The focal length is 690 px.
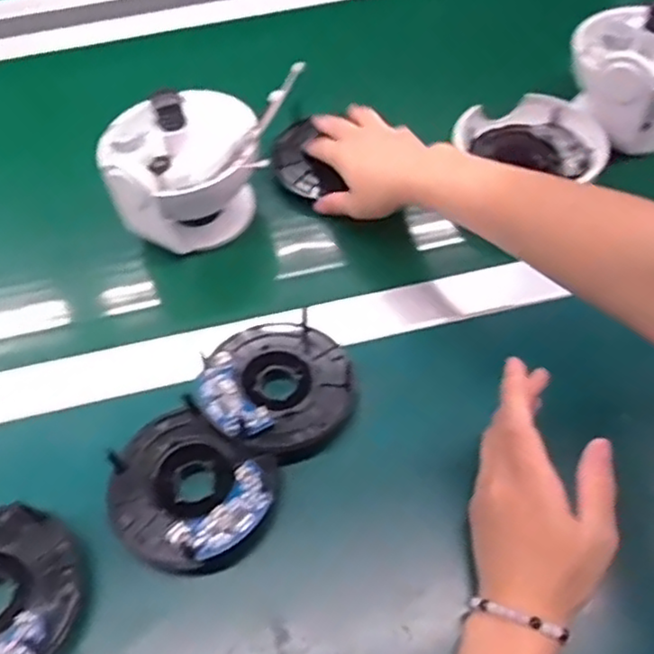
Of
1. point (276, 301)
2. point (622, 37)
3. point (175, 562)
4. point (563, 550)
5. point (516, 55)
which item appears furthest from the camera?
point (516, 55)

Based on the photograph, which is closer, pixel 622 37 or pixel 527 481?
pixel 527 481

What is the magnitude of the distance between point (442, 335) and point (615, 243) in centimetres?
17.3

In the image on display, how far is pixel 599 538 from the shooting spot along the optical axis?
340 mm

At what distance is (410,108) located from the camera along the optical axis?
929 millimetres

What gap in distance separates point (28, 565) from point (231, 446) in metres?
0.134

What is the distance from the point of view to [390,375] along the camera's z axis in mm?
542

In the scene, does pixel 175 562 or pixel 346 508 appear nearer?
pixel 175 562

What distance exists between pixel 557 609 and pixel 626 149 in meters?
0.406

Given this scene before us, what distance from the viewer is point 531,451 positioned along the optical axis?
0.350m

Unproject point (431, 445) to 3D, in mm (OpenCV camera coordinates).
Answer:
(85, 96, 558)

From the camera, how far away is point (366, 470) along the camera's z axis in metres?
0.577

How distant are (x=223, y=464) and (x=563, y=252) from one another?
24.3 cm

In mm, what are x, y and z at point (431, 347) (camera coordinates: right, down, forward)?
(80, 16, 525)

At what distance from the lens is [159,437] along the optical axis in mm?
441

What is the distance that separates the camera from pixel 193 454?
1.429 ft

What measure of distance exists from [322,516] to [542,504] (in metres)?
0.276

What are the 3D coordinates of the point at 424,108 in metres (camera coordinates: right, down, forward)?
(0.134, -0.299, 0.939)

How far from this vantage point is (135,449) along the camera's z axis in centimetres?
43.9

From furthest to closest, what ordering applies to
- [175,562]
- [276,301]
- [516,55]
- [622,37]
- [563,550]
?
[516,55]
[276,301]
[622,37]
[175,562]
[563,550]

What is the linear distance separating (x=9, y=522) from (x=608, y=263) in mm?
383

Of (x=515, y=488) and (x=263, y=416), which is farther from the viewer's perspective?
(x=263, y=416)

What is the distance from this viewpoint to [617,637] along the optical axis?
530 millimetres
